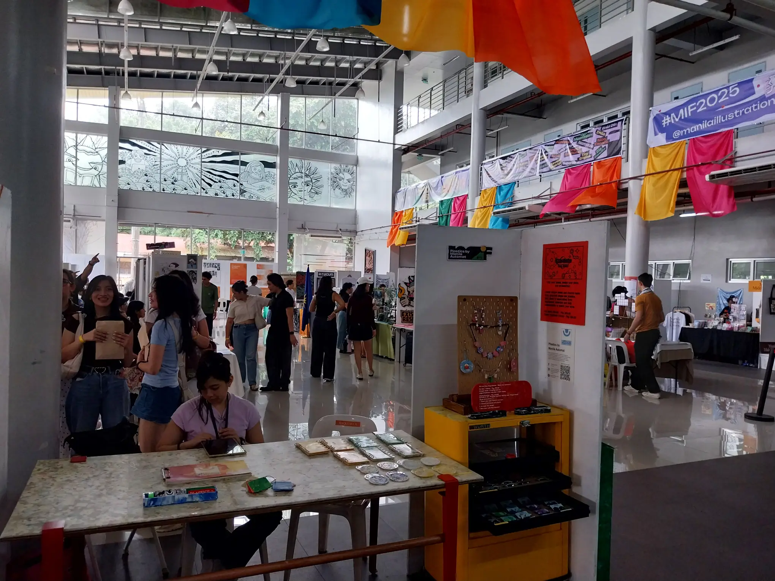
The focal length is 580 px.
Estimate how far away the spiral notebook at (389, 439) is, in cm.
311.0
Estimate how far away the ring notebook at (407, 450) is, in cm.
284.3
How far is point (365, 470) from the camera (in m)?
2.55
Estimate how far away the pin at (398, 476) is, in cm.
247.4
